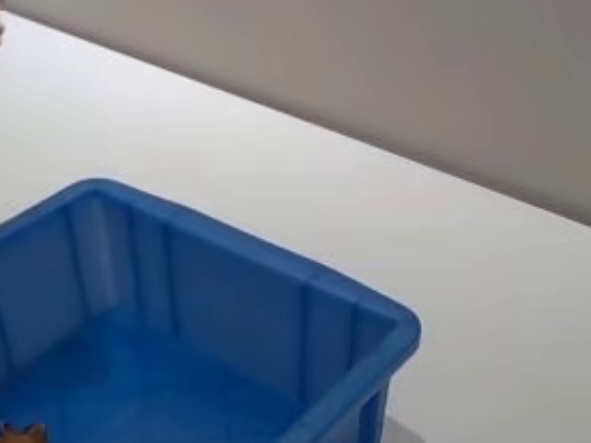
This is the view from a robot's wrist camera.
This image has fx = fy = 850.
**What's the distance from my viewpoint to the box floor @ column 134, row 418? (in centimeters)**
36.1

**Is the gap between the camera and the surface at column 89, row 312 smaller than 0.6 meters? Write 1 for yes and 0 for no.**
1

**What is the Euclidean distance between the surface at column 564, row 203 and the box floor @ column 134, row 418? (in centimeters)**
29.4

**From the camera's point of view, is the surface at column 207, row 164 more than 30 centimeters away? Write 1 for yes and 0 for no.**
1

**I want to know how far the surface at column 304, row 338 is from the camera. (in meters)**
0.350

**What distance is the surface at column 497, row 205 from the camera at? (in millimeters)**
515

